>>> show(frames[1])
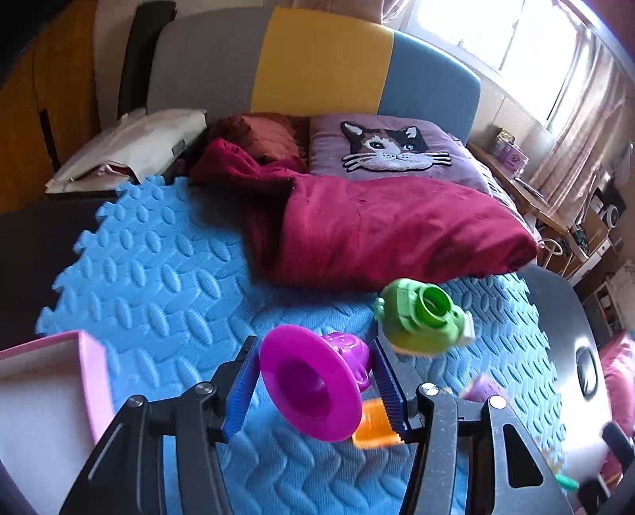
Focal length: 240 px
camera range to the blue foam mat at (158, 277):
16 cm
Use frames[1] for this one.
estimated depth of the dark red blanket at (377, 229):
19 cm
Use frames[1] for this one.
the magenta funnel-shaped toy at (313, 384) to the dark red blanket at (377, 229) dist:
13 cm
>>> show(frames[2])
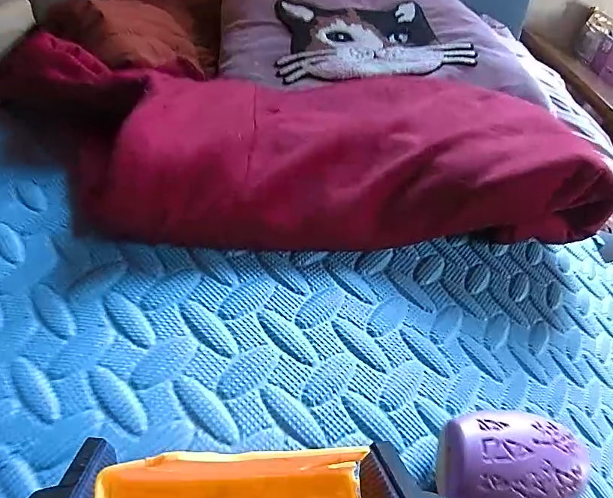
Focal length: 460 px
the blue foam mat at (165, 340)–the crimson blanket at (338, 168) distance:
11 cm
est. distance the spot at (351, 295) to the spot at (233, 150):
8 cm
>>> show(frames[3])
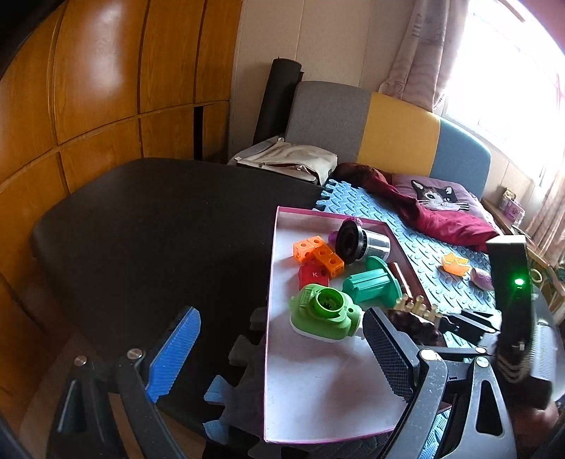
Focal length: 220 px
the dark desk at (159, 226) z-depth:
33 cm
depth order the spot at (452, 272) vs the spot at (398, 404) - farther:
the spot at (452, 272)
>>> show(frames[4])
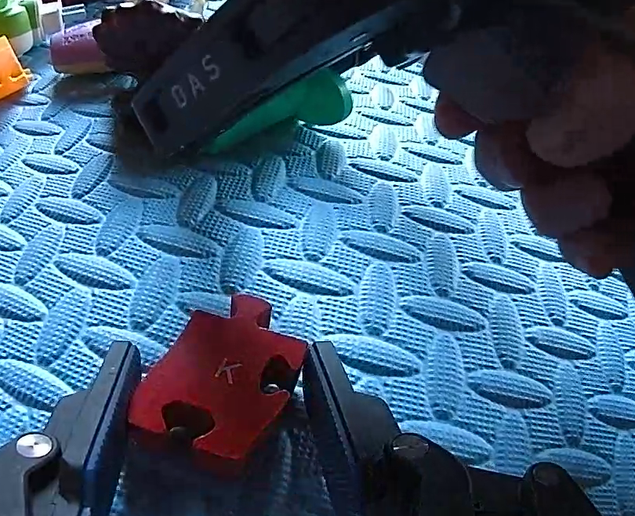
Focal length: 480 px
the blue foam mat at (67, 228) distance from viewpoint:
16 cm
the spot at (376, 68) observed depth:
28 cm
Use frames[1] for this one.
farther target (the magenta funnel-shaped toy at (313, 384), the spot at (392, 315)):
the spot at (392, 315)
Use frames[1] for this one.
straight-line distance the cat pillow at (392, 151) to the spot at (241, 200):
41 cm
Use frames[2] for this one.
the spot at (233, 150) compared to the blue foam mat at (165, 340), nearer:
the blue foam mat at (165, 340)
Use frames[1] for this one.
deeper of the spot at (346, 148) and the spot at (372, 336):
the spot at (346, 148)
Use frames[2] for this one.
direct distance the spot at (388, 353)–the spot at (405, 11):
57 cm
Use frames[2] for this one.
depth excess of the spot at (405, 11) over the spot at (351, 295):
38 cm
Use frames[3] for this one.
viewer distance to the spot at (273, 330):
20 cm
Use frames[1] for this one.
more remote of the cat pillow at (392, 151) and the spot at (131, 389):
the cat pillow at (392, 151)
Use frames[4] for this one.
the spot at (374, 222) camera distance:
18 cm
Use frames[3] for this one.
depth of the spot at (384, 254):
27 cm
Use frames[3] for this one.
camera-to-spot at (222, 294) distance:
24 cm
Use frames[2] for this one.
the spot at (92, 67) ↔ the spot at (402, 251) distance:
21 cm
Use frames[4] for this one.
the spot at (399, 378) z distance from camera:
14 cm
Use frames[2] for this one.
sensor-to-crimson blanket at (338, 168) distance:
22 cm
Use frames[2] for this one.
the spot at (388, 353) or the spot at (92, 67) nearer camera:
the spot at (388, 353)
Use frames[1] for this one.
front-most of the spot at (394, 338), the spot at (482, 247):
the spot at (394, 338)
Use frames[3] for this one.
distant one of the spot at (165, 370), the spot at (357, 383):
the spot at (357, 383)
